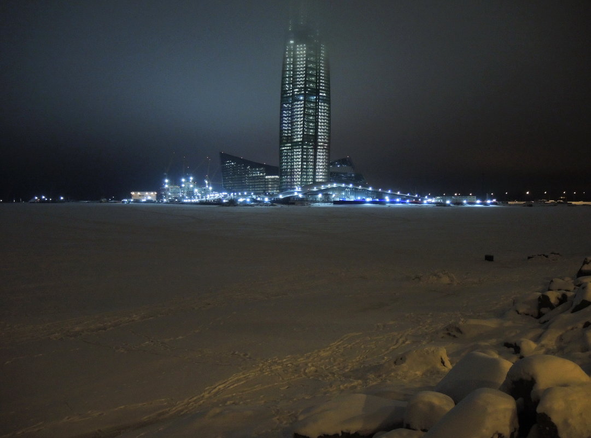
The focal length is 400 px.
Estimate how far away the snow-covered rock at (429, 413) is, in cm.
247.9
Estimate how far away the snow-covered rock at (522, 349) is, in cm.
430.1
